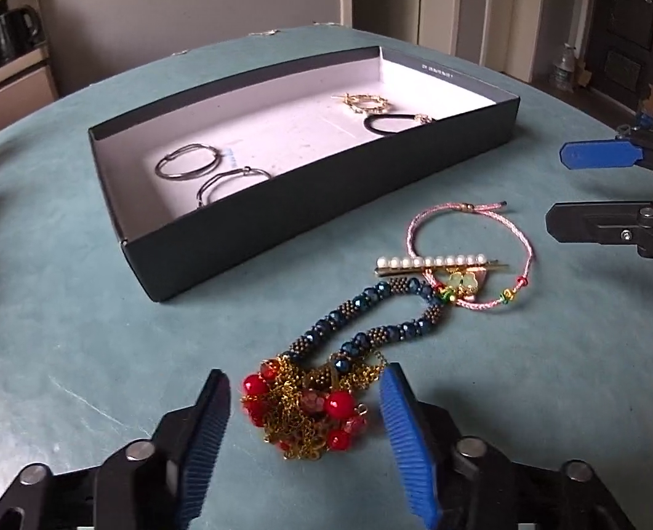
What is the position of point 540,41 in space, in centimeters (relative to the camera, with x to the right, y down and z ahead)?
(192.0, -199.9, 254.2)

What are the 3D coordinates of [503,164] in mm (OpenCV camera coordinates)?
(134, -77, 257)

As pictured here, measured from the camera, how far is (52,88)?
0.778 metres

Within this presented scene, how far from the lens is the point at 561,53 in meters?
2.673

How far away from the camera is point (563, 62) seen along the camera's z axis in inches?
104.37

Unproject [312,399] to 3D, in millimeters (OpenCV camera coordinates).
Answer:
(-4, 44, 118)

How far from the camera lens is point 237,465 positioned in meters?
0.117

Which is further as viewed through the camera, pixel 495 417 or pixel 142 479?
pixel 495 417

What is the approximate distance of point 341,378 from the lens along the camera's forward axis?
14.0 cm

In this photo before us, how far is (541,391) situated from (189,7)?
5.224 feet

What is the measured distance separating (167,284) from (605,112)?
376.4 centimetres

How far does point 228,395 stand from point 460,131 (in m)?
0.213

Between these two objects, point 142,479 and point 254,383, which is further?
point 254,383

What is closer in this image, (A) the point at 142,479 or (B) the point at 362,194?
(A) the point at 142,479

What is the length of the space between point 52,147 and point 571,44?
4.304m

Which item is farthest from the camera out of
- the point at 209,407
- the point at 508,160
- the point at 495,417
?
the point at 508,160

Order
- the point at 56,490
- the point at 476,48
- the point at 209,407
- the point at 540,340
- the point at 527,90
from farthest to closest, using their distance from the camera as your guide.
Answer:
the point at 476,48, the point at 527,90, the point at 540,340, the point at 209,407, the point at 56,490

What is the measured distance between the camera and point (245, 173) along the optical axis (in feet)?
0.792

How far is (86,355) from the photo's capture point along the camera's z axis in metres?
0.148

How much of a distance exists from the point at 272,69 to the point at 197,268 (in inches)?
8.67

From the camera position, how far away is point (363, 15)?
6.722 feet

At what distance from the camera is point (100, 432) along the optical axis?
0.122 meters

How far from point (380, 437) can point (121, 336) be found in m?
0.123
